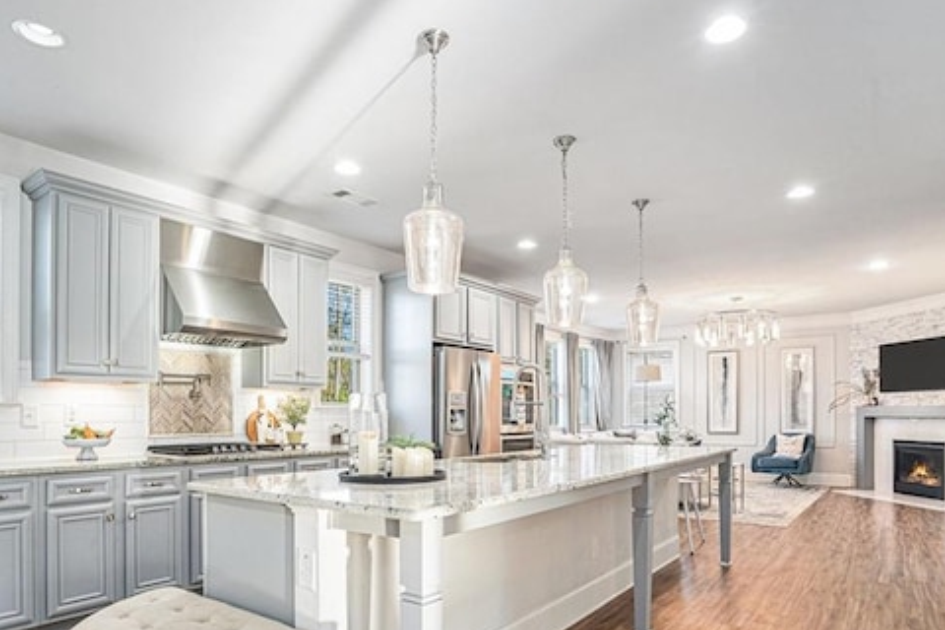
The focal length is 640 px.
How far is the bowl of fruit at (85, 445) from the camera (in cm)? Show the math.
Edges: (62, 439), (112, 439)
Physical size ≈ 28.4 cm
Size in pixels = 112 - 62 = 50 px
Depth = focal length · physical size / size in pixels = 640 · 28.4 / 50 = 363.5 cm
